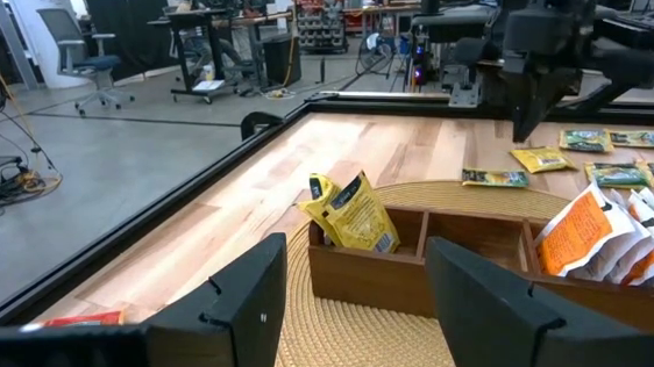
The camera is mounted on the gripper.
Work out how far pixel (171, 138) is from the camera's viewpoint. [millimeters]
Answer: 3215 mm
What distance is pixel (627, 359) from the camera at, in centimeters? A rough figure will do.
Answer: 5 cm
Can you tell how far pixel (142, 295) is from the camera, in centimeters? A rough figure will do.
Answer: 31 cm
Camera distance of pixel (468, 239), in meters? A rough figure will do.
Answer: 0.33 m
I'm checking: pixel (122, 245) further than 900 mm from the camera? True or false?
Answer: false
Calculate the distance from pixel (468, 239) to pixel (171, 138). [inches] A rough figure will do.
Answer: 128 in
